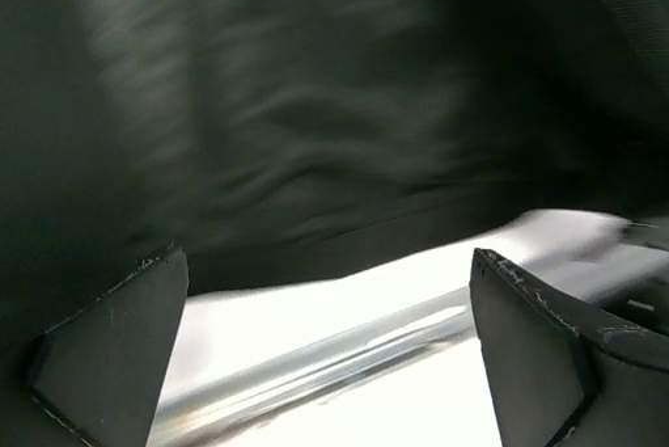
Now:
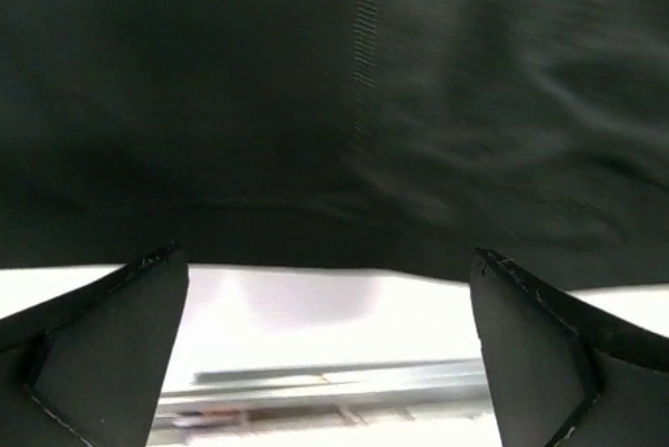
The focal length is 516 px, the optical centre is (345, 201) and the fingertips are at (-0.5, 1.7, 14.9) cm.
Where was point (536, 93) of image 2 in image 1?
[260, 135]
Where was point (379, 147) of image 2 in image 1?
[163, 200]
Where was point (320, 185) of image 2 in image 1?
[127, 239]
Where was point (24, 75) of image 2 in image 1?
out of view
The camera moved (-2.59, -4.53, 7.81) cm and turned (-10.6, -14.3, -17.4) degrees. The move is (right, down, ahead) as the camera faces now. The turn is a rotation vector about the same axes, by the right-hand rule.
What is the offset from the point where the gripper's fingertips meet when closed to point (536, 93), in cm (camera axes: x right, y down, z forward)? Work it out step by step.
Match in image 1: (260, 135)
Lens distortion: small
With the camera's turn undone = (260, 135) rotated by (10.6, 14.3, 17.4) degrees = (427, 32)
Disparity in x = 427 - 536 = -109 px
Pixels from centre = 427 - 345 = 82 px
Depth = (focal length * move right - pixels from centre * move ahead) / disparity = (516 * (-2.59) - 82 * 7.81) / (-109) = (-1336.44 - 640.42) / (-109) = -1976.86 / (-109) = 18.1 cm
Right of the camera = (x - centre x) * depth / focal length = (536 - 345) * 18.1 / 516 = 6.7 cm
Down from the camera = (y - centre y) * depth / focal length = (93 - 201) * 18.1 / 516 = -3.8 cm
From the fingertips = (right, down, depth) - fingertips = (6.7, -3.8, 18.1) - (-0.5, 1.7, 14.9) = (7.2, -5.5, 3.2) cm
Between the fingers? no
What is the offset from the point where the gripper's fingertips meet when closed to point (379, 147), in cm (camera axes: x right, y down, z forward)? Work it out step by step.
Match in image 1: (163, 200)
Lens distortion: small
With the camera's turn undone = (163, 200) rotated by (10.6, 14.3, 17.4) degrees = (317, 73)
Disparity in y = 73 - 147 = -74 px
Pixels from centre = 73 - 201 = -128 px
Depth = (focal length * move down - pixels from centre * move ahead) / disparity = (516 * (-4.53) - (-128) * 7.81) / (-74) = (-2337.48 - (-999.68)) / (-74) = -1337.8 / (-74) = 18.1 cm
Right of the camera = (x - centre x) * depth / focal length = (379 - 345) * 18.1 / 516 = 1.2 cm
Down from the camera = (y - centre y) * depth / focal length = (147 - 201) * 18.1 / 516 = -1.9 cm
From the fingertips = (right, down, depth) - fingertips = (1.2, -1.9, 18.1) - (-0.5, 1.7, 14.9) = (1.7, -3.6, 3.2) cm
Between the fingers? no
